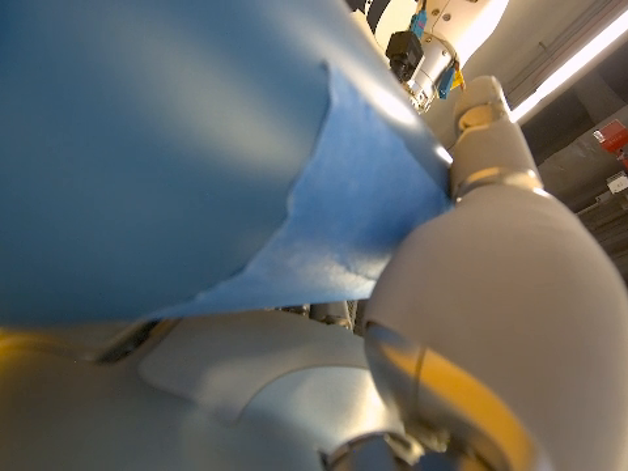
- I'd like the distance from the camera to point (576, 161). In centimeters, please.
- roughly 209.9 centimeters
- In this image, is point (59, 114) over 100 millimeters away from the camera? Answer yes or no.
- no
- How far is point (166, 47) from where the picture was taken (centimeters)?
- roughly 5.4 centimeters
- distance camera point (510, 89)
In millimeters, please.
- roughly 3407 millimeters
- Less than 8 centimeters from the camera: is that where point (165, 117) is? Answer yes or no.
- yes
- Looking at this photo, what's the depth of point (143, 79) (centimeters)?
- roughly 5.4 centimeters
